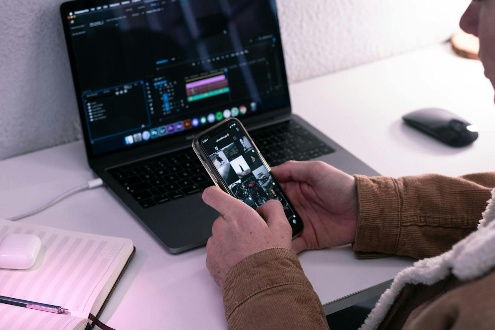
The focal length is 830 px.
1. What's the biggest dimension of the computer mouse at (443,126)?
9.2 centimetres
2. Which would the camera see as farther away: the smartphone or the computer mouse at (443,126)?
the computer mouse
